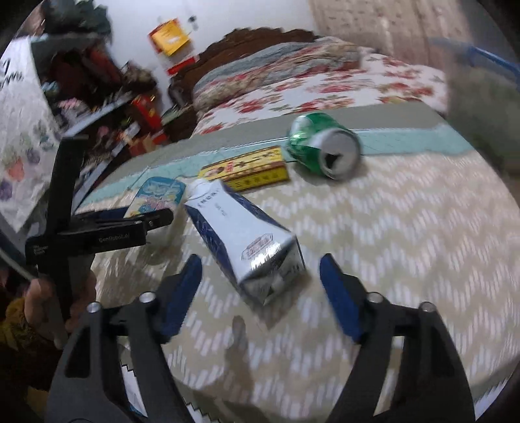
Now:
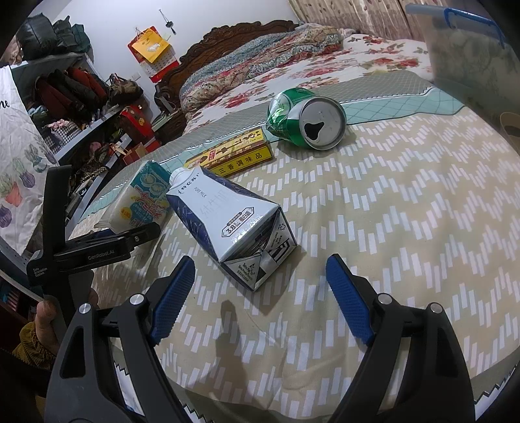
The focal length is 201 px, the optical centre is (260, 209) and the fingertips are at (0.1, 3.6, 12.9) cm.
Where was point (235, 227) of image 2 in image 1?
[254, 251]
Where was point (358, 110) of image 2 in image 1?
[373, 141]
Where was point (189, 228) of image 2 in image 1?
[207, 243]
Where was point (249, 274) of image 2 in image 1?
[261, 291]
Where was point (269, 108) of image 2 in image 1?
[290, 129]
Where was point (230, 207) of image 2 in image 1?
[250, 231]
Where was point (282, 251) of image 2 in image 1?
[292, 272]
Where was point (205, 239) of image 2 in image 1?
[225, 258]
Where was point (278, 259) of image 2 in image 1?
[288, 279]
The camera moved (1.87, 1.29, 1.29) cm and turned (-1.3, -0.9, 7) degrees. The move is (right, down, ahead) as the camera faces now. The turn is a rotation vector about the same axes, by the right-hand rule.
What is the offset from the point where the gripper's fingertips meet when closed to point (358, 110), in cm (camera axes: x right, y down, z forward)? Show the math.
Match in image 1: (373, 141)
Lens distortion: too large to triangulate
Estimated depth ≈ 24.1 cm
Right of the camera ≈ 14.3 cm
Down from the camera ≈ -14.4 cm
From the fingertips = (right, down, depth) - fingertips = (14.3, -14.4, 24.1) - (0.1, 3.6, 12.9) = (14.2, -18.0, 11.2) cm
Between the fingers? no
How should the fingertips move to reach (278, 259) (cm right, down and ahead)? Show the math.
Match in image 1: (288, 279)
Lens distortion: too large to triangulate
Estimated depth ≈ 12.9 cm
Right of the camera = (x - centre x) * depth / focal length = (278 - 260) * 12.9 / 201 = 1.2 cm
Down from the camera = (y - centre y) * depth / focal length = (259 - 209) * 12.9 / 201 = 3.2 cm
From the fingertips = (right, down, depth) - fingertips = (1.2, 3.2, 12.9) - (0.1, 3.6, 12.9) = (1.1, -0.4, 0.0) cm
Between the fingers? yes
